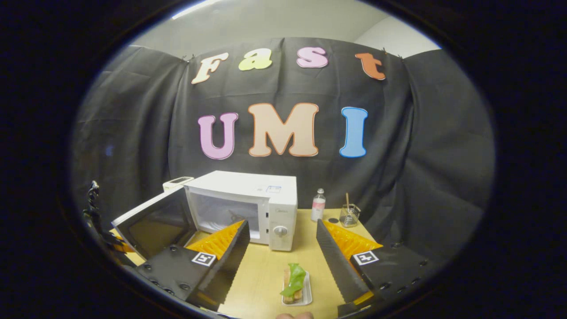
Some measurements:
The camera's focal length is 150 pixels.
Prompt: What's the distance to the point at (357, 218) from the camera position in centimeters?
Response: approximately 56.6 cm

Prompt: What's the depth of the point at (367, 87) in this frame in centimeters?
Response: approximately 59.7 cm

Prompt: distance camera the point at (358, 142)
Use centimeters.
Response: approximately 67.3 cm

Prompt: How far does the camera sit from the point at (333, 207) in centimeters?
Response: approximately 74.5 cm

Prompt: What's the distance from my viewpoint to the point at (266, 220) in centimeters?
Response: approximately 42.0 cm

Prompt: What depth does the camera see the point at (292, 260) at in centimeters?
Response: approximately 37.4 cm

Prompt: i need the depth for the point at (245, 195)
Use centimeters.
Response: approximately 39.9 cm

